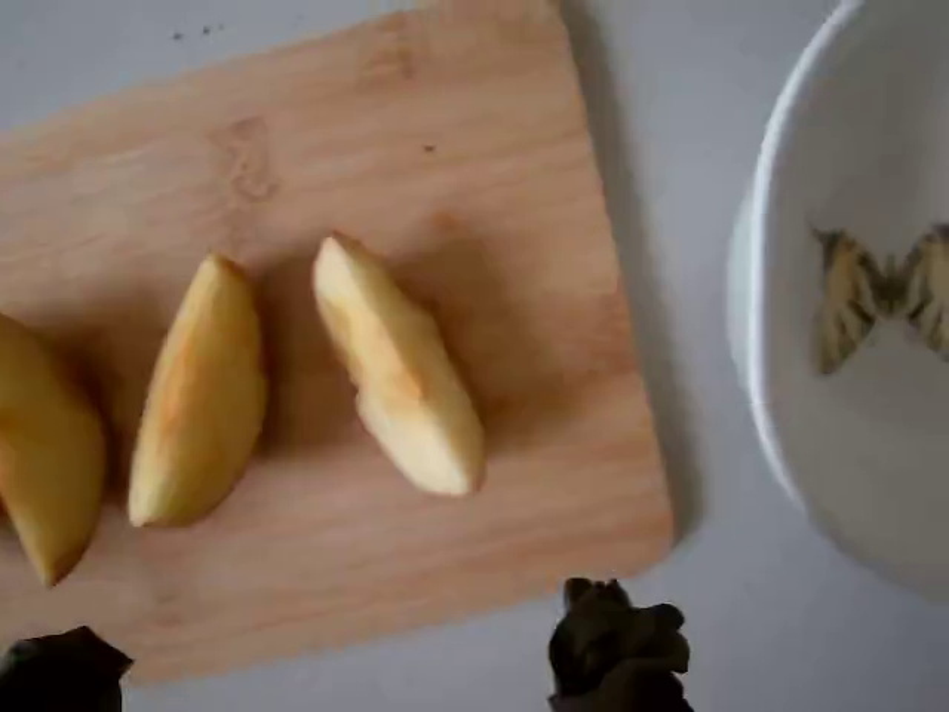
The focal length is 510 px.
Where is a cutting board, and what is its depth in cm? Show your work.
Position in the image: (444, 180)
Edges: (223, 64), (352, 643)
Apparent size = √((352 − 223)² + (643 − 64)²) = 593 px
Actual size ≈ 20.5 cm
Depth = focal length × actual size ÷ apparent size = 510 × 20.5 ÷ 593 = 17.6 cm
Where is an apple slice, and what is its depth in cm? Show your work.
Position in the image: (399, 367)
Edges: (333, 236), (458, 496)
Apparent size = √((458 − 333)² + (496 − 236)²) = 288 px
Actual size ≈ 8.6 cm
Depth = focal length × actual size ÷ apparent size = 510 × 8.6 ÷ 288 = 15.2 cm
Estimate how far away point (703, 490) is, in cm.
17.4
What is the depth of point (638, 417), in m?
0.173
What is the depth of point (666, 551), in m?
0.174
